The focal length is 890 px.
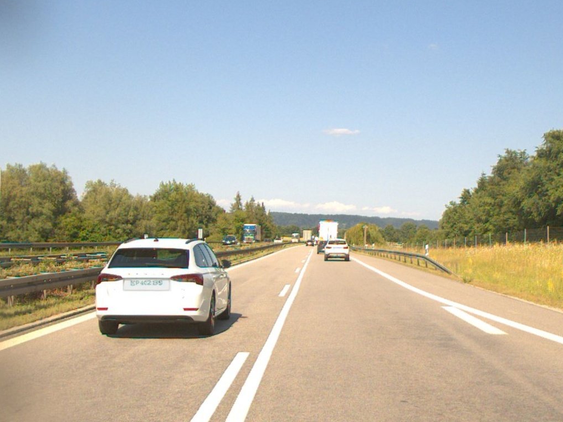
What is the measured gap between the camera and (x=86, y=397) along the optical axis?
8589 mm

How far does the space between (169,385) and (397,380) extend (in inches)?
96.5

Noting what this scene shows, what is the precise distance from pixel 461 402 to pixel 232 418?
2233 millimetres

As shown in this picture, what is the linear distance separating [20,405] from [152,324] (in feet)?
10.1

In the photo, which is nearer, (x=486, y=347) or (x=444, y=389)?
(x=444, y=389)

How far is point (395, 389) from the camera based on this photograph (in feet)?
29.7

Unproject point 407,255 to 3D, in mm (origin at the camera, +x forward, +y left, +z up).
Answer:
(57528, -8153, -2739)

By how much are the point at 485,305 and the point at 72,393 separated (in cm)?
1375

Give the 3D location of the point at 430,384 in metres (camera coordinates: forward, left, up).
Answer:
(9.53, -1.60, -1.78)

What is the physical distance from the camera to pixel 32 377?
9.81 m

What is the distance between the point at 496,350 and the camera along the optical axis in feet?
40.6

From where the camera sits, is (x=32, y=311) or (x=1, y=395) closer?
(x=1, y=395)

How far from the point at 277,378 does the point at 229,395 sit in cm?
107

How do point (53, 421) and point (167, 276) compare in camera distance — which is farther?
point (167, 276)

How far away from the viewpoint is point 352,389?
29.9 ft

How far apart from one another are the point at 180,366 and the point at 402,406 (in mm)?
3583

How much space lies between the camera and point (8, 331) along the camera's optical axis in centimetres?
1406

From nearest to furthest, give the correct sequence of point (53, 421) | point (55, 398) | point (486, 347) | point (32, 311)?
point (53, 421) → point (55, 398) → point (486, 347) → point (32, 311)

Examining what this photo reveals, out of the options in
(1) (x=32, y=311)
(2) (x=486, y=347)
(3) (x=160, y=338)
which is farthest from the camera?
(1) (x=32, y=311)

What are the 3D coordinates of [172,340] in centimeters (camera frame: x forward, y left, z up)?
(1346, 163, -186)

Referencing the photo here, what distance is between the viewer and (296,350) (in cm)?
1222

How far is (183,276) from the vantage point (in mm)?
11780

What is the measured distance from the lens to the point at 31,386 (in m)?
9.21
